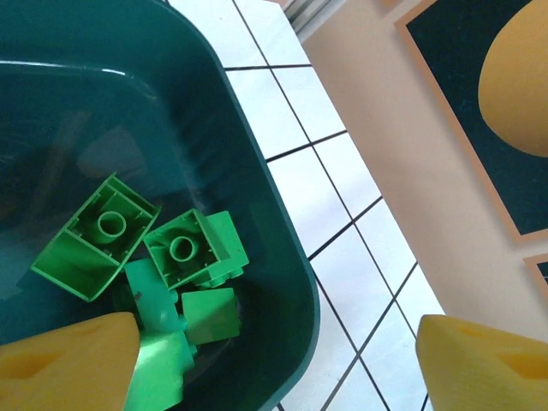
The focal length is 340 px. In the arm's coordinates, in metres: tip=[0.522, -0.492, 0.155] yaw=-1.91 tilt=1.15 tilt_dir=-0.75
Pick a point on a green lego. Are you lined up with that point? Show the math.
Green lego: pixel (92, 247)
Going straight down, the gripper lands at: (142, 359)
Gap right in the image ≈ -0.036 m
Gap up in the image ≈ 0.044 m
Image right, in the arm's axes = (cos(yaw), sin(yaw)) = (cos(-1.91), sin(-1.91)) = (-0.333, -0.943)
Image up, in the arm's axes = (-sin(yaw), cos(yaw)) = (0.943, -0.333)
Move = gap right × image right + gap up × image up = -0.036 × (-0.333, -0.943) + 0.044 × (0.943, -0.333) = (0.053, 0.019) m
Goal = tip + move = (0.522, -0.492) + (0.053, 0.019) = (0.575, -0.473) m
Distance to move = √(0.053² + 0.019²) = 0.056 m
Lined up (within 0.02 m)? 0.056 ≥ 0.02, so no
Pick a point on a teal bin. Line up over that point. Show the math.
Teal bin: pixel (115, 86)
Going straight down, the gripper lands at: (142, 359)
Gap right in the image ≈ -0.045 m
Gap up in the image ≈ 0.175 m
Image right, in the arm's axes = (cos(yaw), sin(yaw)) = (cos(-1.91), sin(-1.91)) = (-0.333, -0.943)
Image up, in the arm's axes = (-sin(yaw), cos(yaw)) = (0.943, -0.333)
Move = gap right × image right + gap up × image up = -0.045 × (-0.333, -0.943) + 0.175 × (0.943, -0.333) = (0.180, -0.016) m
Goal = tip + move = (0.522, -0.492) + (0.180, -0.016) = (0.702, -0.508) m
Distance to move = √(0.180² + (-0.016)²) = 0.181 m
Lined up before the move (within 0.02 m)? 0.181 ≥ 0.02, so no
